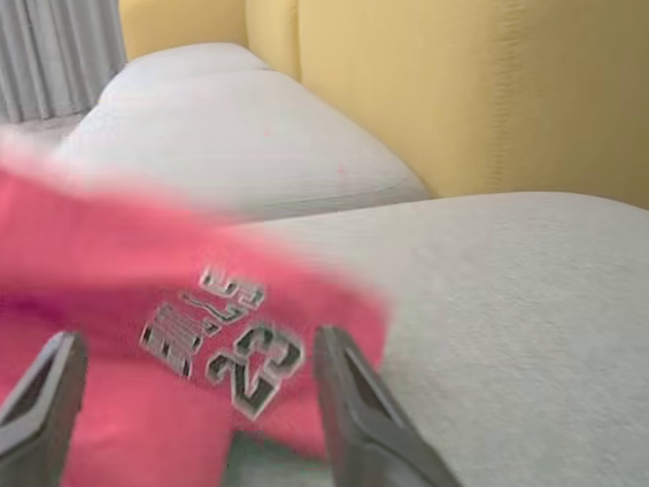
- Check whether the distance from the camera to the spot at (415, 393) exceeds 6in. Yes or no?
- yes
- how far is the spot at (346, 257) from the spot at (254, 457) in real life
(Unit: inches)
- about 8in
- Could you work out the distance between the spot at (295, 86) and the spot at (316, 56)? (Unit: inches)
- about 6in
- Which of the two, the spot at (316, 56) or the spot at (254, 457), is further from the camera?
- the spot at (316, 56)
